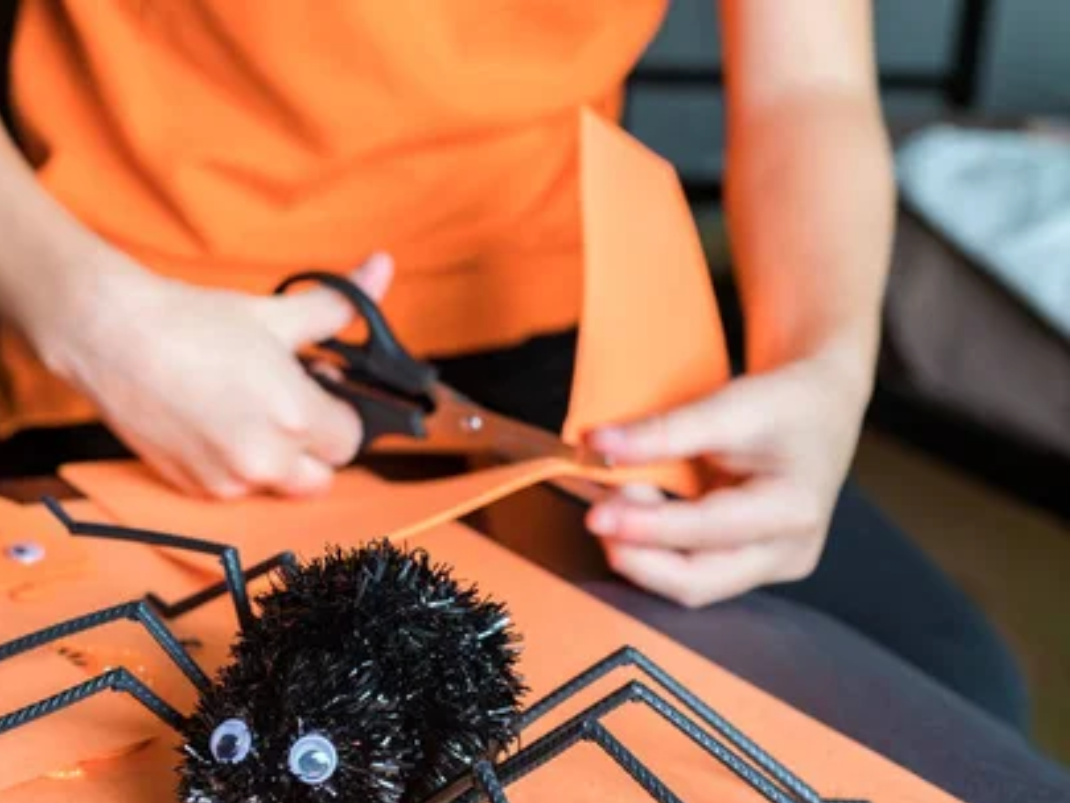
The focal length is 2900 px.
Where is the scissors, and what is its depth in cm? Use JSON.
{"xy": [418, 394], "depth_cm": 84.0}
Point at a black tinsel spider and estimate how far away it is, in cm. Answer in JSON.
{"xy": [384, 722], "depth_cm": 60.1}
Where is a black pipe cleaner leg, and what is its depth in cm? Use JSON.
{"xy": [677, 719], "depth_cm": 65.2}
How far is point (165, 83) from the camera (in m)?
0.95
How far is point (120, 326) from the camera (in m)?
0.85
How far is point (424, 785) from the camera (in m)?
0.61
